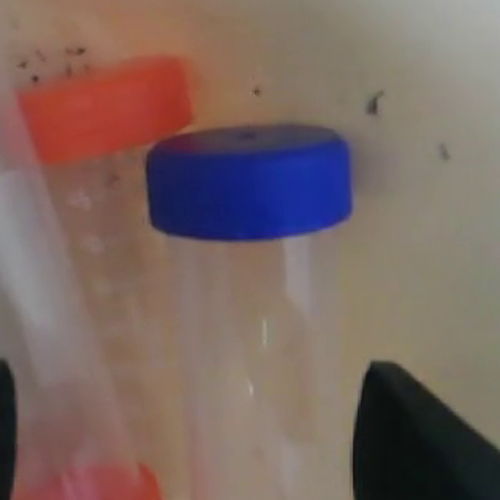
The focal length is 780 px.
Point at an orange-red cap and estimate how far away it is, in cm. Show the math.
Location: (124, 106)
Edges: (31, 132), (186, 88)
Span in pixels = √((186 - 31)² + (132 - 88)²) = 161 px
Actual span ≈ 2.9 cm
Depth = focal length · actual span / span in pixels = 780 · 2.9 / 161 = 14.0 cm
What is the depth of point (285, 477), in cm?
16.5
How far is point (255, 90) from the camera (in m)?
0.14
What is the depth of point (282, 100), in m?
0.14
